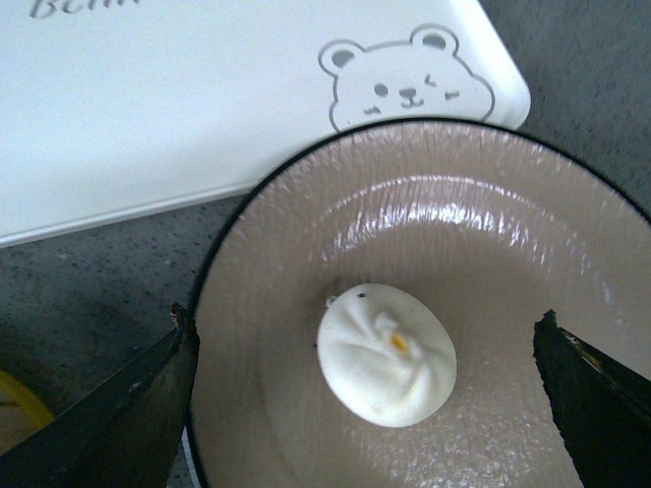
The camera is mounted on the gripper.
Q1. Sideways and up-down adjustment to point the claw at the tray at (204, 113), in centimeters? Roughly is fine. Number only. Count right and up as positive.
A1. [-8, 2]

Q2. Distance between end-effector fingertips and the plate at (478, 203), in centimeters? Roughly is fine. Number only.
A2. 12

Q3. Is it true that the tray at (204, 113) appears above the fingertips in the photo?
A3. yes

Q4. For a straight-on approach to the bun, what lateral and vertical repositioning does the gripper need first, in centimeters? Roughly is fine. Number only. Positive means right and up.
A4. [2, -4]

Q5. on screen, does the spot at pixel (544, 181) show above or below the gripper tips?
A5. above

